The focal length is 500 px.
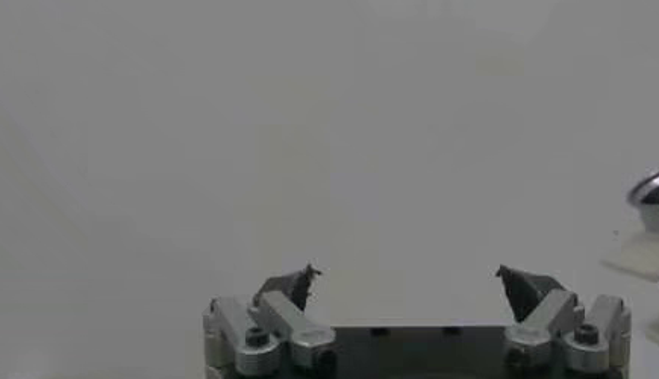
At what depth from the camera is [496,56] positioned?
56.2 cm

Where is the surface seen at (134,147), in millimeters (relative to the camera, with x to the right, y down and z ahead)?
(-206, -45, 553)

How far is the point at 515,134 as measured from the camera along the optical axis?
0.567 metres

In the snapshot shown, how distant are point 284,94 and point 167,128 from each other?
0.424ft

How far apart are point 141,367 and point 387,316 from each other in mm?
270

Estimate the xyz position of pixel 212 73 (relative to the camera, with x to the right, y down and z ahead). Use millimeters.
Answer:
(-125, -126, 551)

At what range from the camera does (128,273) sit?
0.558m

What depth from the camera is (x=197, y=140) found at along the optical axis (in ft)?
1.815

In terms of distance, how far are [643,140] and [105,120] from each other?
62.6 cm

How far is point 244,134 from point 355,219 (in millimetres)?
153

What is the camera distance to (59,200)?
0.554 meters

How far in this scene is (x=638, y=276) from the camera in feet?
1.010

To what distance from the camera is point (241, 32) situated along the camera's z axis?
0.549 meters

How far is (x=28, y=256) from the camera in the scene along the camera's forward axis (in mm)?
556

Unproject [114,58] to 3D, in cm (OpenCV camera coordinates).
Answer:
(-22.7, -14.0, 54.9)

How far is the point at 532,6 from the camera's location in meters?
0.561

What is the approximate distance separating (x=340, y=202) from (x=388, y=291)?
116 mm

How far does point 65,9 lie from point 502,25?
18.85 inches
